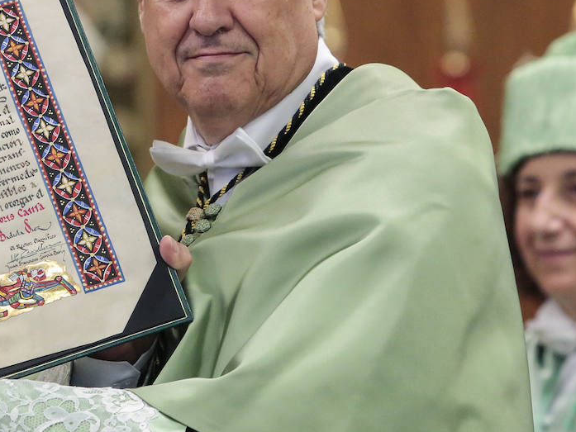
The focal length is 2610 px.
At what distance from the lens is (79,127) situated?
3429mm

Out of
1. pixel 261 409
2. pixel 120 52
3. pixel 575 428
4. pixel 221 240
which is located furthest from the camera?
pixel 120 52

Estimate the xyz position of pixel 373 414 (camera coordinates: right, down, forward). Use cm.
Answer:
(10, 23, 308)

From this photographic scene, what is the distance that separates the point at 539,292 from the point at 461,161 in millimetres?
4053

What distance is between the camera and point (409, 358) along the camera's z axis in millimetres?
3162

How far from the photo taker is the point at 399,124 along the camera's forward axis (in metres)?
3.60

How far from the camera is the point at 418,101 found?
370cm

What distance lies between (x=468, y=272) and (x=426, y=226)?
9cm

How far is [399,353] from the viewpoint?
315cm

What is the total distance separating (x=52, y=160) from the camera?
340 centimetres

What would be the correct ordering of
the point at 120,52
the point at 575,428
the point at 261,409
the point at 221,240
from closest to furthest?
the point at 261,409, the point at 221,240, the point at 575,428, the point at 120,52

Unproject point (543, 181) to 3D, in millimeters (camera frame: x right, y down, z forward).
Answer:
(676, -92, 6927)

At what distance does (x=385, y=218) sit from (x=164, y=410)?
0.42 meters

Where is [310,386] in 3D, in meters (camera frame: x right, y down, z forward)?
(0.03, 0.20, 3.05)

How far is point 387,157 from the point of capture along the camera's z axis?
3.49m

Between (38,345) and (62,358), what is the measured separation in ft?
0.12

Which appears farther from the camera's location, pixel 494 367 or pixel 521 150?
pixel 521 150

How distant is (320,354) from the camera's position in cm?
309

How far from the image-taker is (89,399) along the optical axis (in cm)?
309

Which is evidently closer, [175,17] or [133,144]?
[175,17]

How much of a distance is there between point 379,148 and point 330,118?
0.81 feet

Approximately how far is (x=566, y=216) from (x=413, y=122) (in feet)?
10.6

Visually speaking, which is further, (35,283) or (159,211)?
(159,211)
